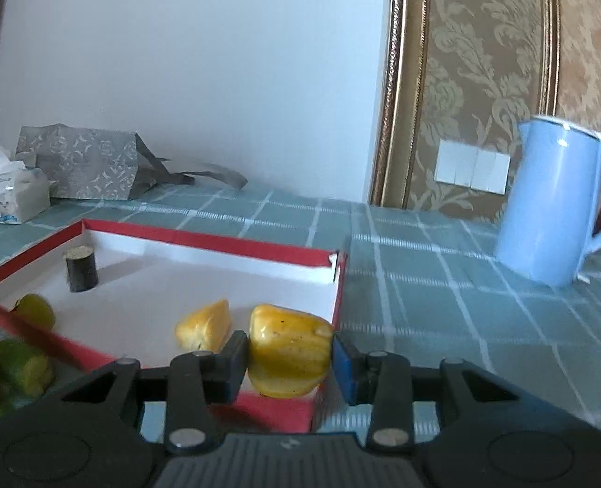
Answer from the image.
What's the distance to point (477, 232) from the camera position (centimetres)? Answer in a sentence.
Relative to the camera, point (477, 232) sits at a depth of 56.7 cm.
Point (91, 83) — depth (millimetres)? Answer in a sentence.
Point (91, 83) is at a depth of 751 mm.
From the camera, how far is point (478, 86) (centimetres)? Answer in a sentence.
Measured from the camera, point (478, 86) is 60.7 cm away.
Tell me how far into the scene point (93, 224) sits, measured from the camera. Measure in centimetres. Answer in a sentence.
From the viewpoint of this photo, point (93, 224) is 37.4 cm away.
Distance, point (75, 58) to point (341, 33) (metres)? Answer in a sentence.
The vector from point (75, 58) to point (341, 33) has a length of 0.727 m.
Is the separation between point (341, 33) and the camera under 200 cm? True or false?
True.
